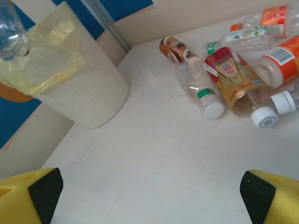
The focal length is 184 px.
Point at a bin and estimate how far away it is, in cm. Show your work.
Pixel: (89, 93)
Endpoints: (27, 36), (103, 124)
Span in the image = √((103 - 27)² + (124 - 36)²) = 116 px
True span ≈ 29.4 cm
Depth = focal length × true span / span in the image = 184 × 29.4 / 116 = 46.6 cm
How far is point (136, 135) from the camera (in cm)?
45.6
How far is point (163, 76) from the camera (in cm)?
54.9
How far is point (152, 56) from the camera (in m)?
0.678
